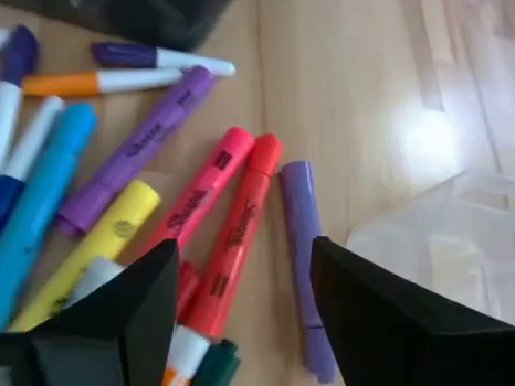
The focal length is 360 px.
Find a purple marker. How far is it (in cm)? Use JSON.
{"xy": [82, 210], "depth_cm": 17.0}
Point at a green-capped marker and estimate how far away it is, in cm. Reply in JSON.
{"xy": [212, 378], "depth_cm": 16.9}
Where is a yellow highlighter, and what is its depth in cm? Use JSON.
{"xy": [134, 205], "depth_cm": 17.7}
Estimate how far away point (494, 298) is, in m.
0.25
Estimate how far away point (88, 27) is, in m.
0.21
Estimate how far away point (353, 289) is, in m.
0.08
